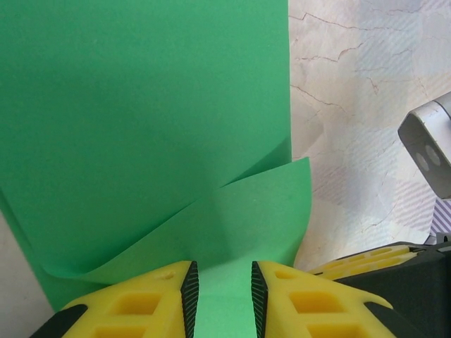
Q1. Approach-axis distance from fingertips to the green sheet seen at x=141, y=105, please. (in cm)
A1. 0.5

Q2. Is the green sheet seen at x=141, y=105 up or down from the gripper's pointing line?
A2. up

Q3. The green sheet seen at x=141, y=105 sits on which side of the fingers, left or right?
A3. left

